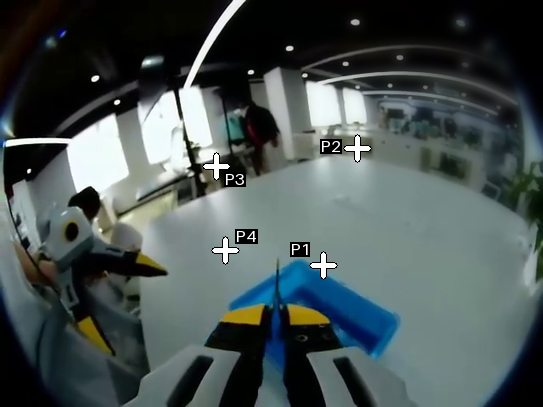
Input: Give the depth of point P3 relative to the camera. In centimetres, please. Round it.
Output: 249 centimetres
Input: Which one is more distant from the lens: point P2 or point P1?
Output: Point P2
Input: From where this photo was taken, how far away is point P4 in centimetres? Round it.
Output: 39 centimetres
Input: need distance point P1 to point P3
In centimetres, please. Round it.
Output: 251 centimetres
